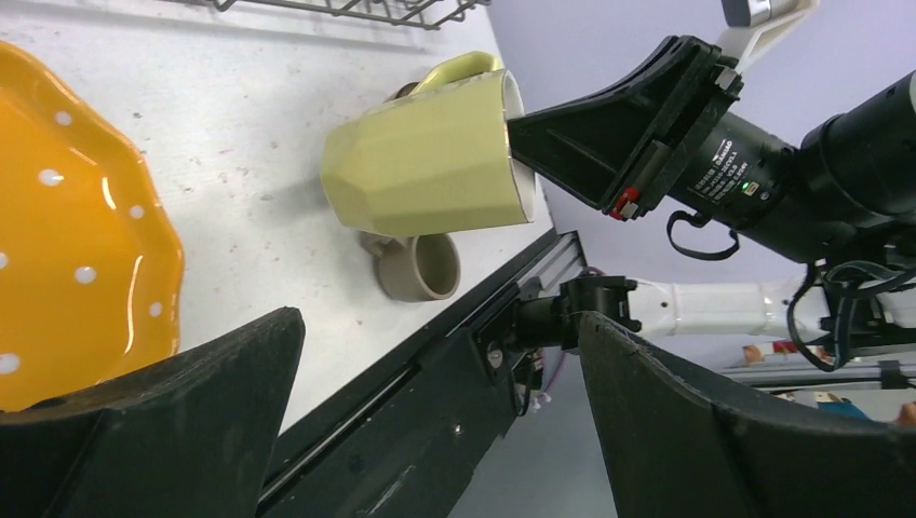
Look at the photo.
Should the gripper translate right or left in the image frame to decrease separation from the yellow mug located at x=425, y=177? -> left
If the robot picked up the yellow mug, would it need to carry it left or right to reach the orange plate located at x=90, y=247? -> left
